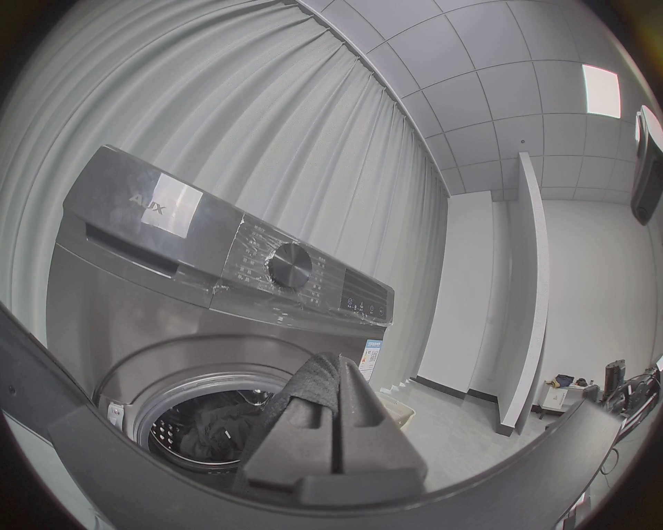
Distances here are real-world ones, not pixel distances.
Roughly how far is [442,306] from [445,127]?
89.23 inches

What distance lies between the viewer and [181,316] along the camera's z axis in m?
0.163

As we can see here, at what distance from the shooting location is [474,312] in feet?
5.956

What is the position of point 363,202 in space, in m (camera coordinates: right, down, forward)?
(0.218, -0.420, 1.166)

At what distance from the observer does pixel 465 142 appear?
1.619 meters

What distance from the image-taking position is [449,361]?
5.891ft

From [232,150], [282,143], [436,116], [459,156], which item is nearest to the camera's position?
[232,150]

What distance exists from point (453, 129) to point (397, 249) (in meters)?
1.757

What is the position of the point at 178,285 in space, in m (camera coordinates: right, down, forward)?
(-0.168, 0.023, 0.159)

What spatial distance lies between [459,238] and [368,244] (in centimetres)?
191.7

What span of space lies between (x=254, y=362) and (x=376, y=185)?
1350mm

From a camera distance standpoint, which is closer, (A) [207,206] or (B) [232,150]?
(A) [207,206]

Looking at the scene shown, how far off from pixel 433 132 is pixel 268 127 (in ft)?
6.984

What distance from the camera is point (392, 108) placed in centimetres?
151.6

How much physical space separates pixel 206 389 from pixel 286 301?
16.7 centimetres

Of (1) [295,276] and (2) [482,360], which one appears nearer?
(1) [295,276]

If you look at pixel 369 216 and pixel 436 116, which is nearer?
pixel 369 216

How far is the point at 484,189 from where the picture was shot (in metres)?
2.123

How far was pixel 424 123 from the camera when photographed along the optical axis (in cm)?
166.5

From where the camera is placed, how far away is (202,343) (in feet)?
0.597

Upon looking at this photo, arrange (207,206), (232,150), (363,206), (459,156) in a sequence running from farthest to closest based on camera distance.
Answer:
1. (459,156)
2. (363,206)
3. (232,150)
4. (207,206)

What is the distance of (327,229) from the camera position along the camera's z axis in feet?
3.235

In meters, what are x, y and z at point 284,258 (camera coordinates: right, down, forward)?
(-0.061, -0.007, 0.230)
